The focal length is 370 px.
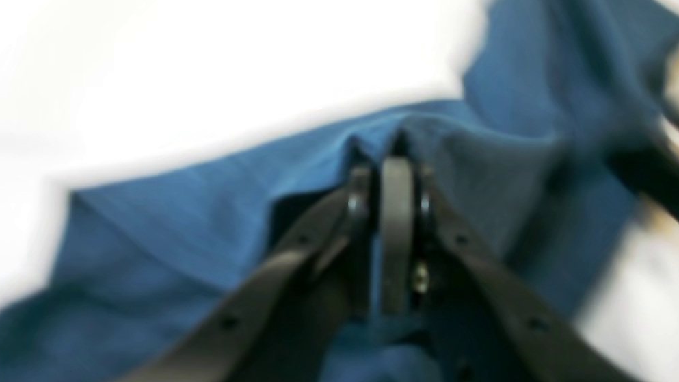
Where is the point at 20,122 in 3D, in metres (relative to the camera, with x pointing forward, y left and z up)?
(0.299, 0.231, 0.049)

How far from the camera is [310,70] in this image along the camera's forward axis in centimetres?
32.7

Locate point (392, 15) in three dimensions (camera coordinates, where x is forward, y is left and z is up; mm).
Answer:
(348, -50, 163)

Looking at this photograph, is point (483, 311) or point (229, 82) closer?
point (483, 311)

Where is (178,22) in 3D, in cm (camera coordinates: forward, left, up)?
(33.9, 13.5, 14.2)

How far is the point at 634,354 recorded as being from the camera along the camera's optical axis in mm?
237

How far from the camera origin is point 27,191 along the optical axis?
11.05 inches

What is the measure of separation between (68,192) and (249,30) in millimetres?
187

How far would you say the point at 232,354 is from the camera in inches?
2.24

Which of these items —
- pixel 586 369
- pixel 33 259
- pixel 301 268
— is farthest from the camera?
pixel 33 259

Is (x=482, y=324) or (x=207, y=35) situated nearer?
(x=482, y=324)

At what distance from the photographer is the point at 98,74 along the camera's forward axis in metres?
0.318

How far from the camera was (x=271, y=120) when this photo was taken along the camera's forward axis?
308 mm

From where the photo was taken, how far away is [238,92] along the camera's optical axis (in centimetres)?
31.8

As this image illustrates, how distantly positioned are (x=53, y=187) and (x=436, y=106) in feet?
0.950

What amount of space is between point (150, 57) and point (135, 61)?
0.012 meters

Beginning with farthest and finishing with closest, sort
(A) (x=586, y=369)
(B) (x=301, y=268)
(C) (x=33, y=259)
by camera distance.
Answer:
1. (C) (x=33, y=259)
2. (B) (x=301, y=268)
3. (A) (x=586, y=369)

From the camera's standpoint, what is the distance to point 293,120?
0.309 m

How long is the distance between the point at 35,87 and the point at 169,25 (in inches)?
4.31

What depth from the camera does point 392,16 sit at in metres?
0.348

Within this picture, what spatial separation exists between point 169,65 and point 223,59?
0.042m

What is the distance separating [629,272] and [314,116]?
277 millimetres

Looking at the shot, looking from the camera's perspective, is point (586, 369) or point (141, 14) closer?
point (586, 369)
